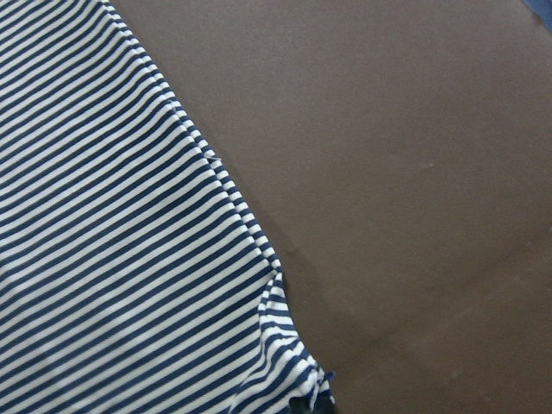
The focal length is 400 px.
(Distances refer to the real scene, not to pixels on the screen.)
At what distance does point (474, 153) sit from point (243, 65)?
0.119 metres

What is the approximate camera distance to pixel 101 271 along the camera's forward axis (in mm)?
191

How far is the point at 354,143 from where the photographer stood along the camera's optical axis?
18.9cm

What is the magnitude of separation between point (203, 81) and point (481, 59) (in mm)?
135

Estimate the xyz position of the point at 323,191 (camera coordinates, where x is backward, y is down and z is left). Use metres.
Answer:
(-0.187, -0.006, -0.022)

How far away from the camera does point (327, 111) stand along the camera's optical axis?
19.3cm

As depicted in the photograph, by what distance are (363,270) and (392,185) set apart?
41 millimetres

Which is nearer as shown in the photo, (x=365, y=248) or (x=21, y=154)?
(x=365, y=248)

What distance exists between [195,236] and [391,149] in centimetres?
10.1

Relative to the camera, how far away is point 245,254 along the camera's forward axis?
7.16 inches

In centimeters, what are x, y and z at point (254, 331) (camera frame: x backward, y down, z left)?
(-17.8, 5.6, 1.0)

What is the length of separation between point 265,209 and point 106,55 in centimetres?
12.0

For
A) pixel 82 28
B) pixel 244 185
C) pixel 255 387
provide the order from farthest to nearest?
1. pixel 82 28
2. pixel 244 185
3. pixel 255 387

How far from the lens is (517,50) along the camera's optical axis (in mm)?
187

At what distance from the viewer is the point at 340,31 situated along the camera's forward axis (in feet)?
0.653

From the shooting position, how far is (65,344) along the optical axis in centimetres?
18.7

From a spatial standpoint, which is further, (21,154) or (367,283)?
(21,154)

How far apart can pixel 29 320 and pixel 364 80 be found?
19.8 centimetres

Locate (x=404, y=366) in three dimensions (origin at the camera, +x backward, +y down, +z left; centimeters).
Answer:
(-17.0, 6.9, -5.4)

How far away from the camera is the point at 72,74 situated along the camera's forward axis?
0.700 ft

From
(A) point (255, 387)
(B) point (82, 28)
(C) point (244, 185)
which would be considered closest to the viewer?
(A) point (255, 387)

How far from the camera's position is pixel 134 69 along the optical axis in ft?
0.672

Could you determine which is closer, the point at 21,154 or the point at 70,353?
the point at 70,353
